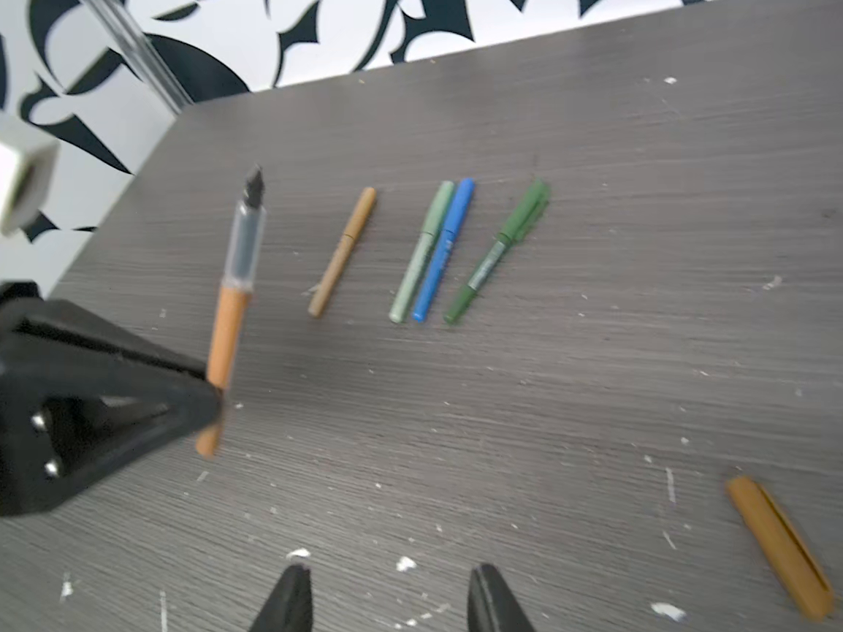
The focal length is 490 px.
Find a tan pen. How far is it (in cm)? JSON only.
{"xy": [344, 250], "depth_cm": 45.6}
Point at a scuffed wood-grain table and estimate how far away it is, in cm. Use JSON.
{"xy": [784, 207], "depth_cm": 32.4}
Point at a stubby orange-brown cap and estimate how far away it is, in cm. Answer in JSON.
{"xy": [779, 546], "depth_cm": 22.4}
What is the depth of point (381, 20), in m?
0.64
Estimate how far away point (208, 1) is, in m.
0.70
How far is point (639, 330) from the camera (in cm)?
31.5
